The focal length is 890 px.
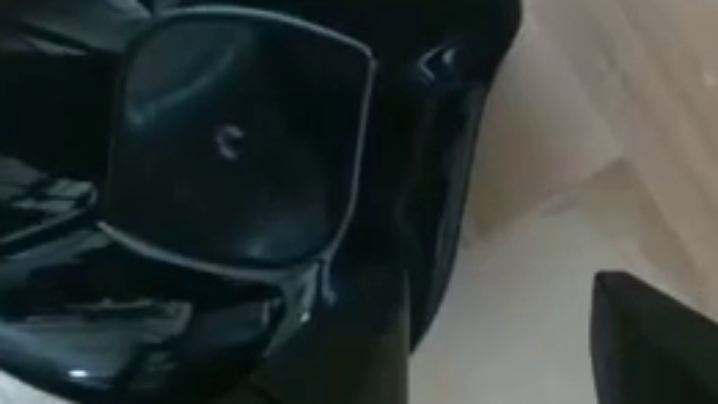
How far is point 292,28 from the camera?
117 mm

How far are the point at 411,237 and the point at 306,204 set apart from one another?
0.015m

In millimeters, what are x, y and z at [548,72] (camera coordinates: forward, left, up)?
(135, -29, 20)

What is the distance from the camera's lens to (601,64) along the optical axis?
0.132 m

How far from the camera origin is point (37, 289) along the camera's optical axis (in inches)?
5.13

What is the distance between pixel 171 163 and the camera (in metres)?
0.123

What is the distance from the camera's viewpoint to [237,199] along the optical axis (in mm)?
122

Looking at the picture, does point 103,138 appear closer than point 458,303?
Yes

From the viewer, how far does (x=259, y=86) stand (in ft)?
0.390

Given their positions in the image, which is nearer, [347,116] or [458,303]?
[347,116]

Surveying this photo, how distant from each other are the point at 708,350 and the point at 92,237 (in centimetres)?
8.4

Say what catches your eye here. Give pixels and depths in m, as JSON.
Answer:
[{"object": "black dish", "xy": [196, 136], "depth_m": 0.122}]

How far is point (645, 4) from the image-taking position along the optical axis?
0.129 metres

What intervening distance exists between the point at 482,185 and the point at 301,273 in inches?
1.42

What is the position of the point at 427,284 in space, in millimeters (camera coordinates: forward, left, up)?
(121, -9, -11)

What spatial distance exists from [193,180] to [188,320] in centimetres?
2.0

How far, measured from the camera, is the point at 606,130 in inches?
5.28
